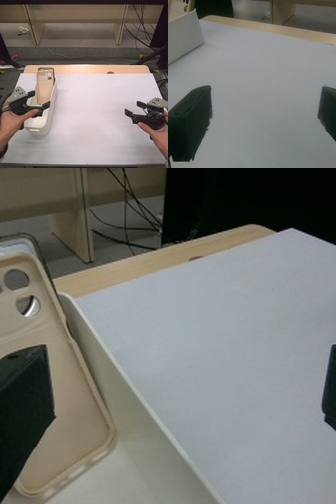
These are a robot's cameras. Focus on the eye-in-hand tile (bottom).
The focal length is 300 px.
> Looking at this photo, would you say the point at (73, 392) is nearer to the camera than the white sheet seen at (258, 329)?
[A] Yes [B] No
A
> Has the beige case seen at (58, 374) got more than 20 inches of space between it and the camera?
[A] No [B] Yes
A
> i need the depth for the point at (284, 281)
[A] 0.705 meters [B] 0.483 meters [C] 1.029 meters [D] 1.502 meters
B
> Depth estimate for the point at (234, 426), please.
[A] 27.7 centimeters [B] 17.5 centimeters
A
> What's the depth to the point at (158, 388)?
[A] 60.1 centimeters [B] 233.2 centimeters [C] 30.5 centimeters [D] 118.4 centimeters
C
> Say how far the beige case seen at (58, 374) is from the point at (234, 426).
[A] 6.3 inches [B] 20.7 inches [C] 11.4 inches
A
